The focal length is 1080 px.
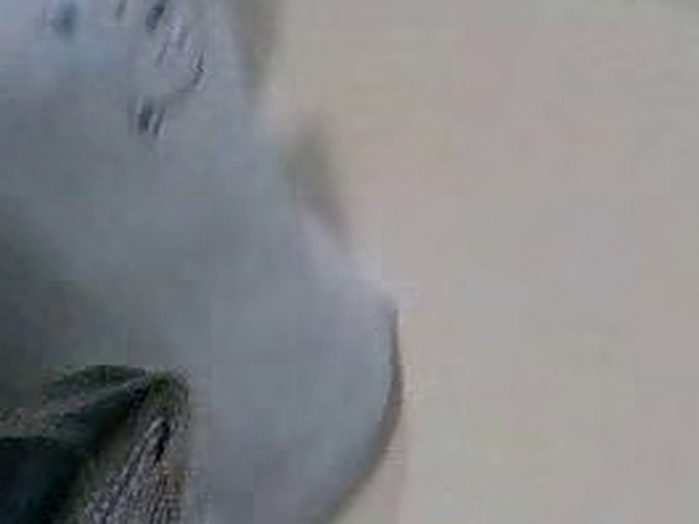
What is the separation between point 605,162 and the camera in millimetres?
803

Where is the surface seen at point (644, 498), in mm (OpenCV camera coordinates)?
(186, 149, 658)

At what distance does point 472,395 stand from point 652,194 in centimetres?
21.2

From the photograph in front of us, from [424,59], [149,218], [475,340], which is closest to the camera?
[149,218]

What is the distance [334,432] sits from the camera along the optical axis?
64.9 cm

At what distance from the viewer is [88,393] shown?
9.4cm

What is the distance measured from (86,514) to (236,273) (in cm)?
47.2

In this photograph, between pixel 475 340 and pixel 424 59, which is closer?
pixel 475 340

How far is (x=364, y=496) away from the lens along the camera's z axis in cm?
68.6

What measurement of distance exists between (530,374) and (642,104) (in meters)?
0.25

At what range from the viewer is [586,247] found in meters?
0.77

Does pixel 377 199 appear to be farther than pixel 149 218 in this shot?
Yes

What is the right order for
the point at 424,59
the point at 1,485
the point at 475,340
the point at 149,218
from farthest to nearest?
the point at 424,59 → the point at 475,340 → the point at 149,218 → the point at 1,485

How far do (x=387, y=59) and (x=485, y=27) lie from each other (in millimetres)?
85

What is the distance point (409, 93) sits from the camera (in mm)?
858

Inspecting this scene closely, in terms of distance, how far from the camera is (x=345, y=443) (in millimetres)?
660

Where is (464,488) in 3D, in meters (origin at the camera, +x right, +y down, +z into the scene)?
(0.074, 0.145, 0.678)

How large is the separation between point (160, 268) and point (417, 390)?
0.27 meters

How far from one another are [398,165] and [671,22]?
25.7 centimetres

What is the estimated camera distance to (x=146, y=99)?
47.5cm

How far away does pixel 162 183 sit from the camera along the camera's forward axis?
0.49m

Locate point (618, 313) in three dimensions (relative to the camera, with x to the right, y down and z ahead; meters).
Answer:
(0.187, 0.036, 0.735)
